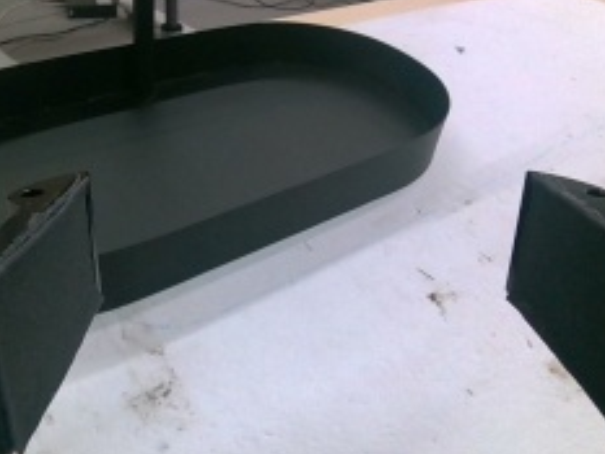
Question: Point column 403, row 118 is less than 7 inches from camera, true? True or false?
Answer: False

Question: What's the additional depth of point column 455, row 175 compared with point column 403, row 380? Reply in plain English.
Answer: The distance from the camera to point column 455, row 175 minus the distance to point column 403, row 380 comes out to 4.3 inches.

Question: I'd like the distance from the camera to point column 595, row 424. Reply in plain English.
Answer: The range from the camera to point column 595, row 424 is 8.1 inches.

Question: Estimate the distance from the camera to point column 302, row 447. Reply in plain English.
Answer: In this image, the depth of point column 302, row 447 is roughly 7.2 inches.

Question: I'd like to know the distance between point column 403, row 118 and point column 595, row 424. Reply in plain English.
Answer: A straight line from point column 403, row 118 to point column 595, row 424 would be 8.0 inches long.

Question: Okay, point column 595, row 27 versus point column 255, row 58: which one's closer to the camera? Reply in plain English.
Answer: Of point column 595, row 27 and point column 255, row 58, the one in front from the camera's view is point column 255, row 58.

Question: How far is point column 255, row 58 from point column 455, row 175? Reply in plain English.
Answer: The distance from point column 255, row 58 to point column 455, row 175 is 6.1 inches.

